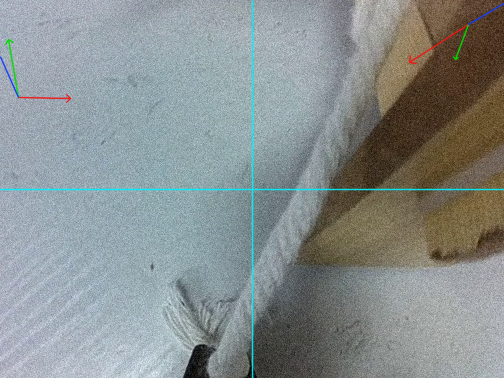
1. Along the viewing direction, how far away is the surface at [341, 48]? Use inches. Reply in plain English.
Roughly 5.8 inches from the viewpoint.
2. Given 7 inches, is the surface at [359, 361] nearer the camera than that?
yes
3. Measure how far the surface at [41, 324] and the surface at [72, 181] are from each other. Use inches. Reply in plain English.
I get 1.9 inches.
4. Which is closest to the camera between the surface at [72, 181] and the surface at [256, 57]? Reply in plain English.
I'd say the surface at [72, 181].
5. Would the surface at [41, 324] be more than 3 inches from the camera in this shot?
yes
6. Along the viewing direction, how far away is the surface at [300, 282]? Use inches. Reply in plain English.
I'd say 4.3 inches.
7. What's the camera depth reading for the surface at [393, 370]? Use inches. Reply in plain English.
Its depth is about 4.0 inches.
